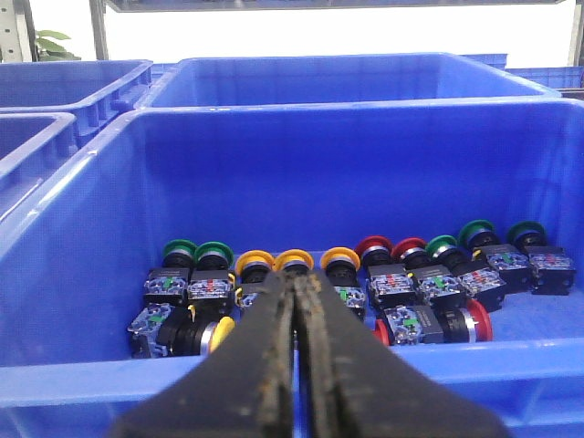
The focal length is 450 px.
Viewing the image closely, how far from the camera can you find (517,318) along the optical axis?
387 millimetres

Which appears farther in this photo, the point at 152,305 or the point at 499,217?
the point at 499,217

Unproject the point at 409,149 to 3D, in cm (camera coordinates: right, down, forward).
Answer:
(11.3, -4.8, 43.5)

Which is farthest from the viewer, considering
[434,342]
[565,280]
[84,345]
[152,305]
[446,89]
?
[446,89]

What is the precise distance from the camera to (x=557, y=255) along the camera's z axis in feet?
1.379

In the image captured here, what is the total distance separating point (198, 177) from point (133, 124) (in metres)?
0.077

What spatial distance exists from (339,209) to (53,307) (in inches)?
11.13

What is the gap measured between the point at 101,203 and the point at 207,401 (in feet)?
0.916

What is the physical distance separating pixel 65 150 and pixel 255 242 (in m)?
0.196

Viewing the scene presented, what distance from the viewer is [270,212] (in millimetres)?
454

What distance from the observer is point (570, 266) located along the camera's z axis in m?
0.404

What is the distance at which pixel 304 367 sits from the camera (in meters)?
0.095

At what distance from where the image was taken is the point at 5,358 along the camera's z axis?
0.198m

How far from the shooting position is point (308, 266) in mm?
411

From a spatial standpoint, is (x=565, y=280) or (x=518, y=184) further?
(x=518, y=184)

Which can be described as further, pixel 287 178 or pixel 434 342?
pixel 287 178

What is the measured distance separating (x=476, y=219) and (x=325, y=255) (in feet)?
0.563

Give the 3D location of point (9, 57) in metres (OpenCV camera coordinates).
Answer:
(-0.790, -0.393, 1.258)

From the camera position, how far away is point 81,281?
0.276 m

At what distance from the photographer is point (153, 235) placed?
1.406ft

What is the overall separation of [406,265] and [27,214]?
0.313 m

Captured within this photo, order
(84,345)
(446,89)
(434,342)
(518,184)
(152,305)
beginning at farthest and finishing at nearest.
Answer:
(446,89) > (518,184) > (152,305) > (434,342) > (84,345)

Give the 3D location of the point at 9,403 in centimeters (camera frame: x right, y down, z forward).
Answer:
(-8.5, 6.2, 13.5)
